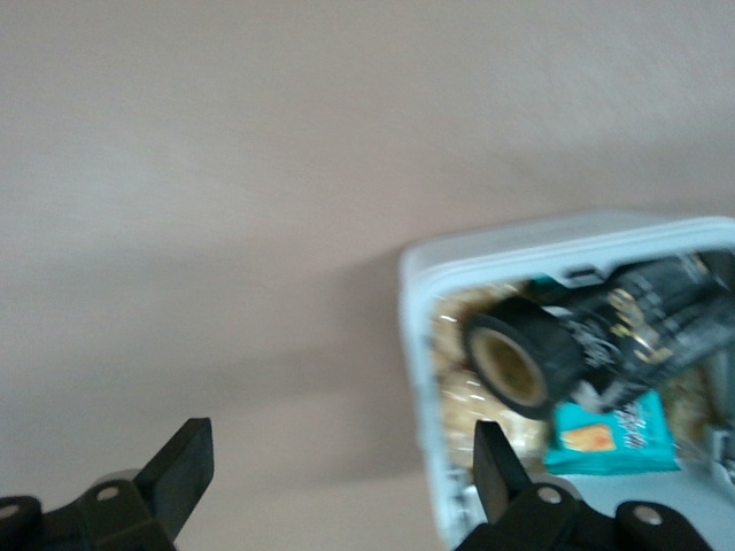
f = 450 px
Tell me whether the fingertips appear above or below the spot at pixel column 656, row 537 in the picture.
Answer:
above
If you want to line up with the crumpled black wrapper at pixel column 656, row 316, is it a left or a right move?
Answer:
right
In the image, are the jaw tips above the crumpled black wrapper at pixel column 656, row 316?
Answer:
no
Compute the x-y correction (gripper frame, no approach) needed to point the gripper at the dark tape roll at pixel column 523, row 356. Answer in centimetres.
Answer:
right 7.8 centimetres, then up 2.5 centimetres
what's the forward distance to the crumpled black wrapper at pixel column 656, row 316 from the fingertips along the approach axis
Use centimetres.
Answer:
2.8 centimetres
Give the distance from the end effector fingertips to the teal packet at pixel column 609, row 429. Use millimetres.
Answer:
137 millimetres
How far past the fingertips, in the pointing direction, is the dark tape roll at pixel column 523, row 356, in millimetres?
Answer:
37 millimetres
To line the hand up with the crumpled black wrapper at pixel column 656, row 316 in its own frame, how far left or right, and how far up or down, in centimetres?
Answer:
right 13.2 centimetres, then up 4.5 centimetres
